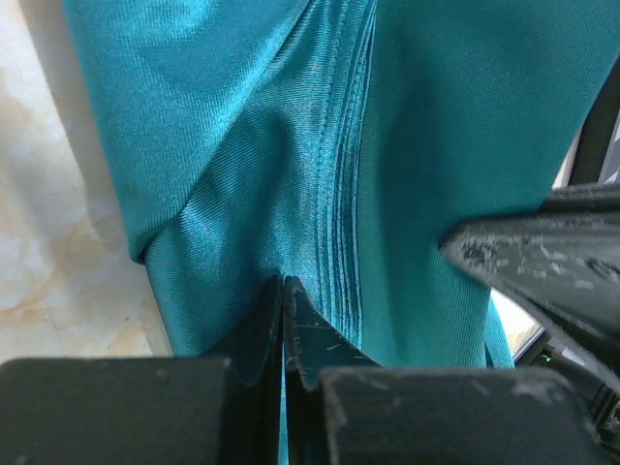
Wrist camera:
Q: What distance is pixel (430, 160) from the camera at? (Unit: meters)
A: 0.131 meters
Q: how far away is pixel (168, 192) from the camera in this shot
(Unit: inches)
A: 4.0 inches
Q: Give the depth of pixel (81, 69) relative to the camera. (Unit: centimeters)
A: 8.7 centimeters
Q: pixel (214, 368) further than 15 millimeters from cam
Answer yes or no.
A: yes
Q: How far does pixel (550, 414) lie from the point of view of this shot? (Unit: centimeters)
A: 3.2 centimeters
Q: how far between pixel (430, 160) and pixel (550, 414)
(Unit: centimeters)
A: 10.7 centimeters
